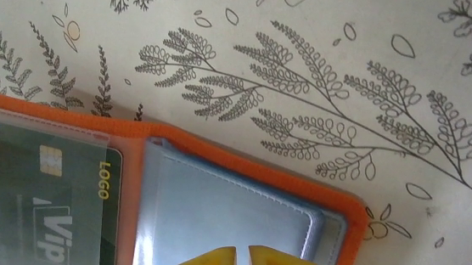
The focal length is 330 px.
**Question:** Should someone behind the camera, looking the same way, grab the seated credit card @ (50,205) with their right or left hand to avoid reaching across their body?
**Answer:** left

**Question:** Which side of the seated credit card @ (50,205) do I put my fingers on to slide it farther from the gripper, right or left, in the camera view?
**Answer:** right

